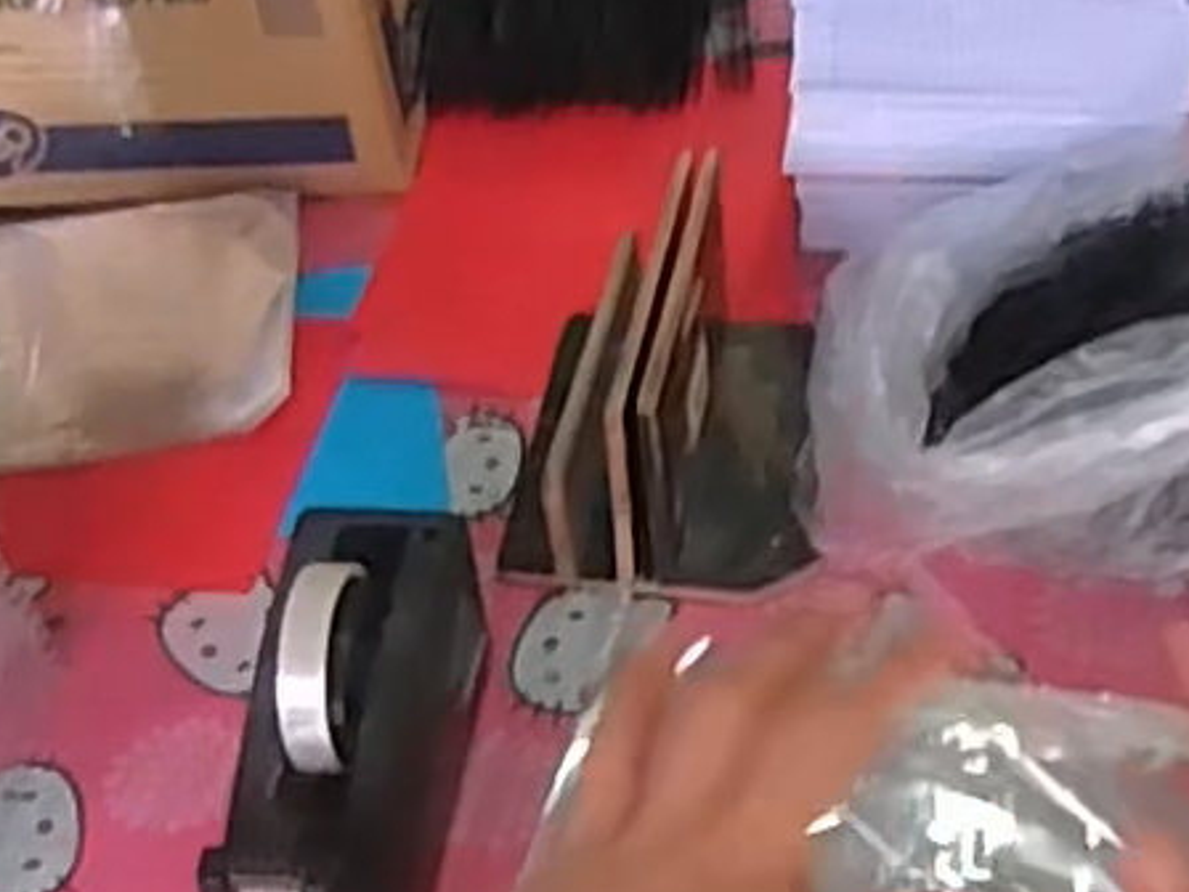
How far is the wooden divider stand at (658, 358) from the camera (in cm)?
84.6
